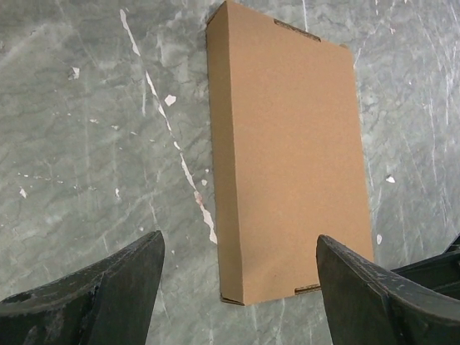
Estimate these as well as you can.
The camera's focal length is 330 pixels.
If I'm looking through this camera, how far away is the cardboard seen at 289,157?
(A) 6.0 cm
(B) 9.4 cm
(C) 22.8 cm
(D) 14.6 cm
C
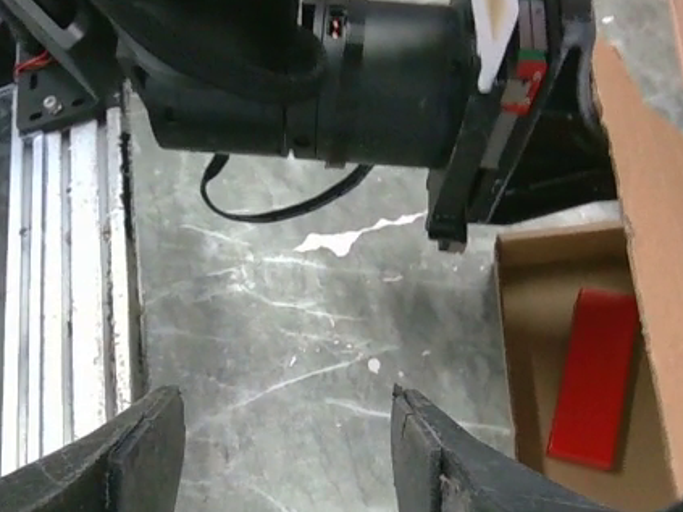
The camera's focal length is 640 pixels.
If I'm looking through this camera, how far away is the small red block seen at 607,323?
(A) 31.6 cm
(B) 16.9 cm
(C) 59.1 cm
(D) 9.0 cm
A
